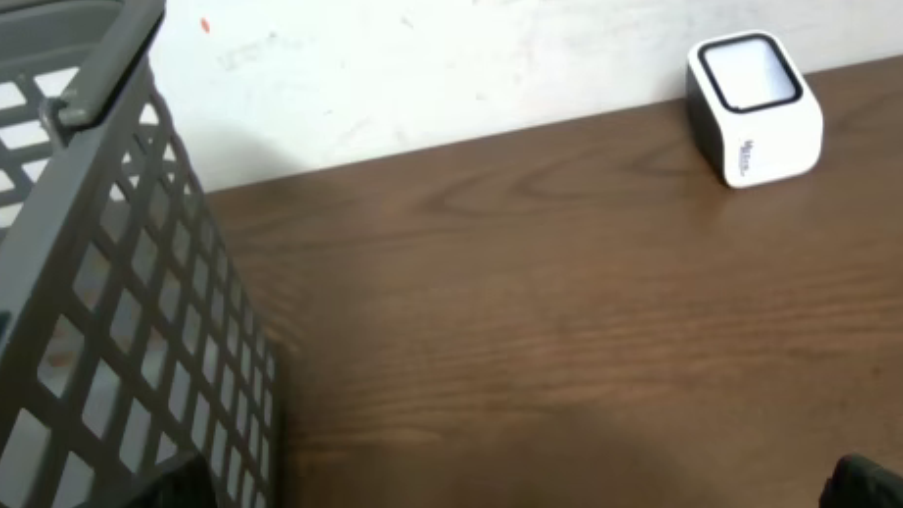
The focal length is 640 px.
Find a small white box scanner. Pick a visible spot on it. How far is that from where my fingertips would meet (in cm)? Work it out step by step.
Where the fingertips would meet: pixel (505, 491), depth ≈ 9.5 cm
Small white box scanner: pixel (753, 106), depth ≈ 53.2 cm
Forward = object depth - fingertip depth = 53.2 - 9.5 = 43.7 cm
Right of the fingertips ≈ 20.3 cm
Down from the fingertips ≈ -16.7 cm
Straight-line distance = sqrt(forward^2 + right^2 + down^2) = sqrt(43.7^2 + 20.3^2 + (-16.7)^2) = 51.0 cm
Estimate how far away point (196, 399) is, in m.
0.29
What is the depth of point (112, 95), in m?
0.24
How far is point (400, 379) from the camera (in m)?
0.46
